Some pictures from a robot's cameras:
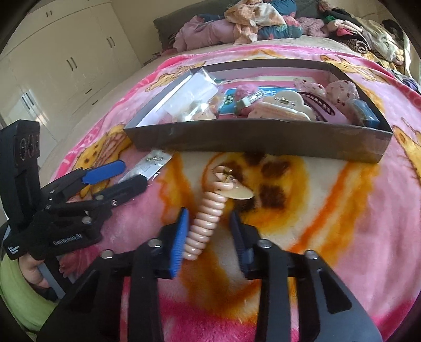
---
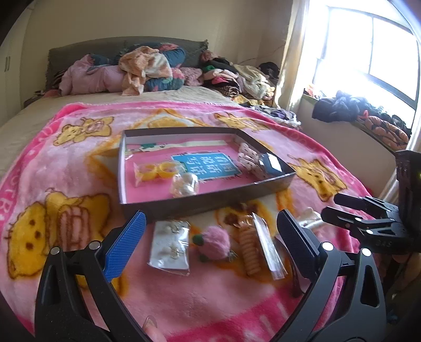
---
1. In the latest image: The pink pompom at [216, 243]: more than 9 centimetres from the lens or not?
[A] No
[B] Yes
[B] Yes
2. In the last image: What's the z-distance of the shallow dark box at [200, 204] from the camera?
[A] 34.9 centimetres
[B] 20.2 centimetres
[B] 20.2 centimetres
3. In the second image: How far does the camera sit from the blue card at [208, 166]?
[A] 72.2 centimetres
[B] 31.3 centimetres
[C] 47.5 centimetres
[B] 31.3 centimetres
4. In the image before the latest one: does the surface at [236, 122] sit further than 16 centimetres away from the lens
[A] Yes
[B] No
[B] No
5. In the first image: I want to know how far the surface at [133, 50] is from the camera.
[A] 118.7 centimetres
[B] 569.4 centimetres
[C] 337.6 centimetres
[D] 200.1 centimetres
[D] 200.1 centimetres
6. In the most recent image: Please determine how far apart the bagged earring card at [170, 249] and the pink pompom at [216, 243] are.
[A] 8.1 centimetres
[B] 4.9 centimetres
[B] 4.9 centimetres
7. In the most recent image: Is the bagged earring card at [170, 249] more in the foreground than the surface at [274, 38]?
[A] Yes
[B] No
[A] Yes
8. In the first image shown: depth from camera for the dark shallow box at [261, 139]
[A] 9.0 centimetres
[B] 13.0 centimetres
[B] 13.0 centimetres
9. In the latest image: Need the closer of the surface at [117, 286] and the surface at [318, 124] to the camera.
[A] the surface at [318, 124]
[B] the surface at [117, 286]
[B] the surface at [117, 286]
